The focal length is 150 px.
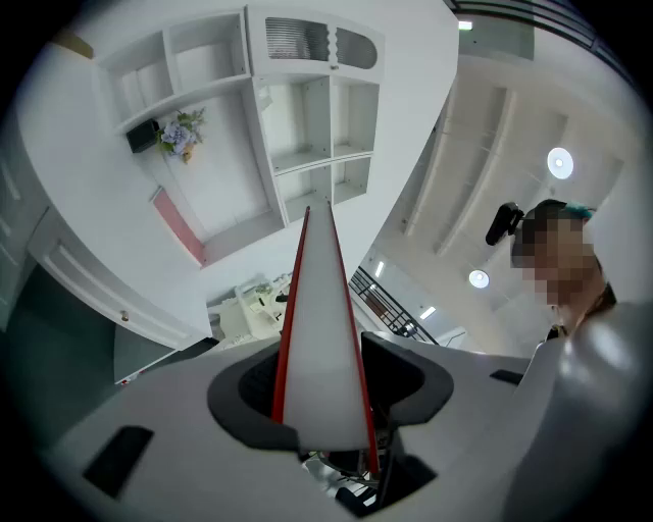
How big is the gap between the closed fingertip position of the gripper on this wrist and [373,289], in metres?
5.066

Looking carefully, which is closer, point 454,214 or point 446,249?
point 454,214

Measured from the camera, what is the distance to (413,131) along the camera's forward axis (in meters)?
1.157

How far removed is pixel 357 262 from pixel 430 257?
173.00 inches

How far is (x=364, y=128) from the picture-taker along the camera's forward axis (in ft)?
2.418

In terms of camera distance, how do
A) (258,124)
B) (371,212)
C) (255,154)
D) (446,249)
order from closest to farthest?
(258,124), (255,154), (371,212), (446,249)

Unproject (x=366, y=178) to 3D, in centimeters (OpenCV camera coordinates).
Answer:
(25.9, -54.5, 94.4)

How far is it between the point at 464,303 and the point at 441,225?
2817mm

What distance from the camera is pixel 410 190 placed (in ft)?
15.022

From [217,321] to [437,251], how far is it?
6098 mm

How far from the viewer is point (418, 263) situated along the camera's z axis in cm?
532.3

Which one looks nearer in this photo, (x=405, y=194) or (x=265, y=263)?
(x=265, y=263)

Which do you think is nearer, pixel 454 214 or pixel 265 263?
pixel 265 263

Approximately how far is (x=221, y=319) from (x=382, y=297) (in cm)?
433.6

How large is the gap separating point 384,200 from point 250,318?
179.9cm

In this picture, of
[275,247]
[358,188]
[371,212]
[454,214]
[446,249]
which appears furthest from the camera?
[446,249]

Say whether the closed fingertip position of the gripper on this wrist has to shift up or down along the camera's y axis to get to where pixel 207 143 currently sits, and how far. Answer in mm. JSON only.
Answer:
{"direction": "up", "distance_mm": 598}

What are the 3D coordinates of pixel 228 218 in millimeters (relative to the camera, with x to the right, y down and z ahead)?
(-597, -248, 809)

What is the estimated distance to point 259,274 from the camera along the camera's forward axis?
49.26 inches

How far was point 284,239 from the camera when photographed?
1.173 metres

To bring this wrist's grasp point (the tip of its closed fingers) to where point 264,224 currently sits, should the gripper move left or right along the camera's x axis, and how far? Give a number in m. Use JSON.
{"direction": "left", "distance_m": 0.377}

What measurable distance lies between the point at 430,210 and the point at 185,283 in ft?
19.071

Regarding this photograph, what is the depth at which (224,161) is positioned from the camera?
608mm

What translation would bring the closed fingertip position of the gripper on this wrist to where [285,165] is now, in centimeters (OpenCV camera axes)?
(-21.1, -50.3, 54.0)

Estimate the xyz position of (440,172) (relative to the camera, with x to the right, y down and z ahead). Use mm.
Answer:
(3282, -2563, 3552)

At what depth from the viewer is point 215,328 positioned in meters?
1.211

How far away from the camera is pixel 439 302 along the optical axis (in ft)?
15.658
